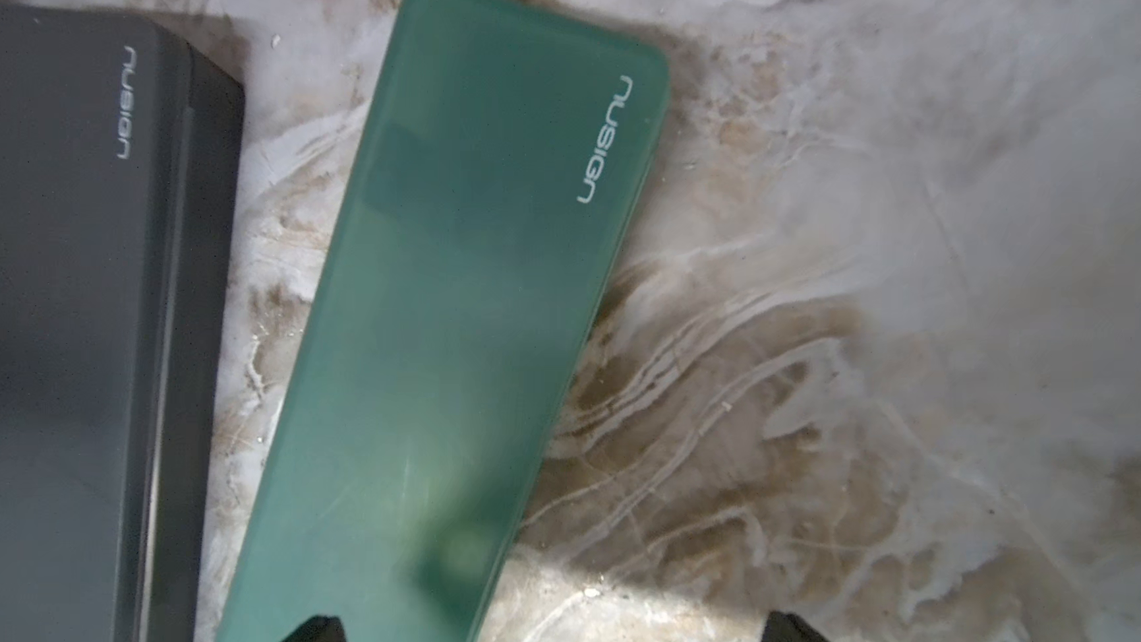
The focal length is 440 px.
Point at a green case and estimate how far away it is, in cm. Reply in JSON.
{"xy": [519, 102], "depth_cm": 10.3}
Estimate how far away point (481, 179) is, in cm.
10.6
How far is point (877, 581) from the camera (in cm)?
12.1
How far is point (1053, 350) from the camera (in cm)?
11.2
